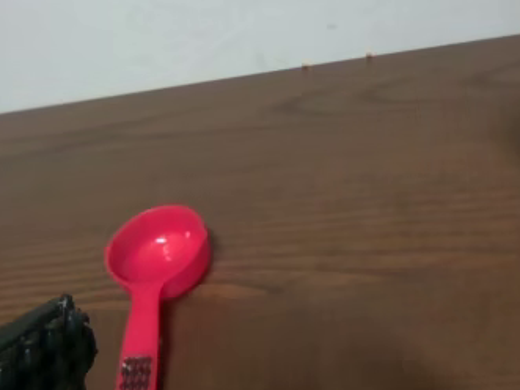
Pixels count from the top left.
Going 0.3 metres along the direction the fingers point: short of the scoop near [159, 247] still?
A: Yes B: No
B

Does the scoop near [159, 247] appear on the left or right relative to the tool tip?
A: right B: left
B

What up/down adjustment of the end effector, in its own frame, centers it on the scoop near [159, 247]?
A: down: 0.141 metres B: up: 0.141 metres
A

